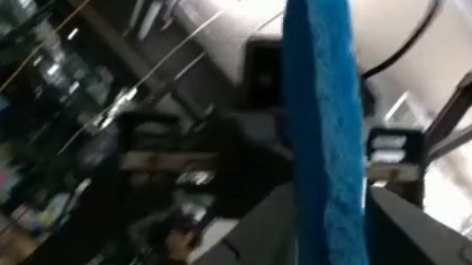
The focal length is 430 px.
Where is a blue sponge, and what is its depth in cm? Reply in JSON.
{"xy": [321, 93], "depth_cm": 10.6}
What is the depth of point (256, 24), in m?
4.09
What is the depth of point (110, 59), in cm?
448.0
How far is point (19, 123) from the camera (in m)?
3.92
